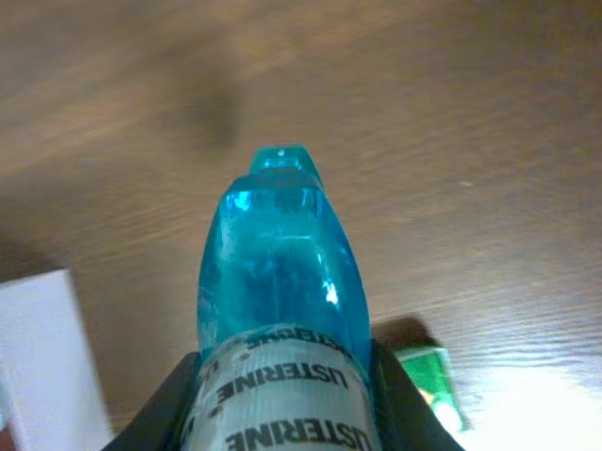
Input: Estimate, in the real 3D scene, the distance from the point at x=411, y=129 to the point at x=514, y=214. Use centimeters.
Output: around 9.5 centimeters
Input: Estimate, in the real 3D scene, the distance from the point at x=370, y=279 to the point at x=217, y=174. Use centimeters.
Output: around 14.5 centimeters
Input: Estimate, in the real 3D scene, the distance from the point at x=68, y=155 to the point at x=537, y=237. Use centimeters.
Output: around 37.3 centimeters
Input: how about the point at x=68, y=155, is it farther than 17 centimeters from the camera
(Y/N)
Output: Y
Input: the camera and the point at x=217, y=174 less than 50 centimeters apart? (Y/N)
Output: Y
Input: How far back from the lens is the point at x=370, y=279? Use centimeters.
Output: around 31.8 centimeters
